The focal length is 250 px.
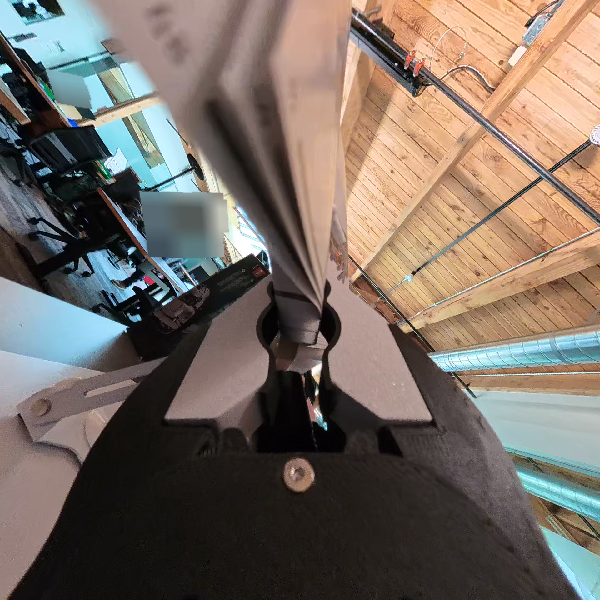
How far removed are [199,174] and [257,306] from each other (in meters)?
4.76

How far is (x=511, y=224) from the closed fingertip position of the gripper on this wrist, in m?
3.04

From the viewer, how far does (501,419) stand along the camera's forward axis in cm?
304.2

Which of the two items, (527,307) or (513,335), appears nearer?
(527,307)

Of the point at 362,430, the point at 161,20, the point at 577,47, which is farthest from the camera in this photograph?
the point at 577,47

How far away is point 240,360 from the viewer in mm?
79

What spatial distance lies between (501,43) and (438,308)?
8.533ft

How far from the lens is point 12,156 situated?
100.09 inches

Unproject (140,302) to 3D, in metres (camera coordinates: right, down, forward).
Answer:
(-1.520, 0.028, 2.399)

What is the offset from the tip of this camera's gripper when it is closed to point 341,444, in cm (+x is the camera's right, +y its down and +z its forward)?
(2.9, 11.7, 2.5)

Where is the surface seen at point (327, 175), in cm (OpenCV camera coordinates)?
(0.8, -3.7, 7.4)

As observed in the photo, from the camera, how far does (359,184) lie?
3530 mm

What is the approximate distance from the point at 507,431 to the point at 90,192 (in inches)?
214.91

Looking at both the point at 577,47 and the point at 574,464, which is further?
the point at 574,464

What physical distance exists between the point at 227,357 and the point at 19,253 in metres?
2.60

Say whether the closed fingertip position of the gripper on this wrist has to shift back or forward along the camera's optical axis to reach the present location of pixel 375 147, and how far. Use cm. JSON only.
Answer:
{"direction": "forward", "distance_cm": 283.0}

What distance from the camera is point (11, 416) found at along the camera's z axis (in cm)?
15.4

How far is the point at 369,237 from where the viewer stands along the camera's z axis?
4030mm

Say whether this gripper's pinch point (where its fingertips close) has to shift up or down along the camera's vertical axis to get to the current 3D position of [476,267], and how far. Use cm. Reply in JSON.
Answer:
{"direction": "up", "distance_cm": 35.2}

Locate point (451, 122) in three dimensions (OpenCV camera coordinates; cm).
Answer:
(133.9, -157.1, 223.0)

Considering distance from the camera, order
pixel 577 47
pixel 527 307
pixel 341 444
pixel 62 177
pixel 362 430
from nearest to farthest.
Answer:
pixel 362 430, pixel 341 444, pixel 577 47, pixel 527 307, pixel 62 177

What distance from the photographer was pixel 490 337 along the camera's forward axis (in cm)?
330.0

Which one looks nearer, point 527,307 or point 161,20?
point 161,20

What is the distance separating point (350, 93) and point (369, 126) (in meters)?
0.47

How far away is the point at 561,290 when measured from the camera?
233.8 centimetres

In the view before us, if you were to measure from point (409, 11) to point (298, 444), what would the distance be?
3.18 m

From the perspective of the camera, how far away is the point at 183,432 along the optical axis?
60 millimetres
